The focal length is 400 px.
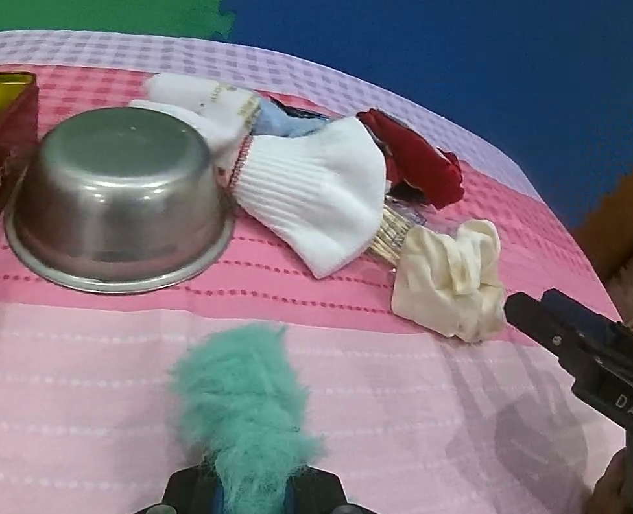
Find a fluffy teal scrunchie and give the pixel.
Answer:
(242,402)

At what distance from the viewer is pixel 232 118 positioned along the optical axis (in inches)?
9.41

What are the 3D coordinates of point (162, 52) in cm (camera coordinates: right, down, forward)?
(-16.1, -24.4, 39.5)

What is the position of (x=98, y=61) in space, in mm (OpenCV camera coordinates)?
(-209, -215, 335)

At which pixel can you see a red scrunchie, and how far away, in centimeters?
(421,161), 26.8 centimeters

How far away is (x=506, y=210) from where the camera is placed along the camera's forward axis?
1.571 feet

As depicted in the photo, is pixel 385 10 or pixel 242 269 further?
pixel 385 10

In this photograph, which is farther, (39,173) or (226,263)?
(226,263)

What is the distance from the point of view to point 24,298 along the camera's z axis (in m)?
0.14

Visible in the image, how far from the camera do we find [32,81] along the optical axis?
178 millimetres

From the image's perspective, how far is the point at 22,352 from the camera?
0.412 feet

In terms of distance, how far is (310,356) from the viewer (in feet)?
0.62

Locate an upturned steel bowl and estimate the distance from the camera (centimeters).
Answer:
[119, 200], 15.1 centimeters

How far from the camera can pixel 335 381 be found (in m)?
0.18

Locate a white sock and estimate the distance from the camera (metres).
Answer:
(317, 194), 0.214 metres

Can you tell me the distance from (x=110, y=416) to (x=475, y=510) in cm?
18.1

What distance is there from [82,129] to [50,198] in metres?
0.05

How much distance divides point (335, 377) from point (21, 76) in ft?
0.84

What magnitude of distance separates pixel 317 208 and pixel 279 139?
0.05m

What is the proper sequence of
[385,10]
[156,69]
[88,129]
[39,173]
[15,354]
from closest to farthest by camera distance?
[15,354]
[39,173]
[88,129]
[156,69]
[385,10]

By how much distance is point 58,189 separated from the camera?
0.14 meters
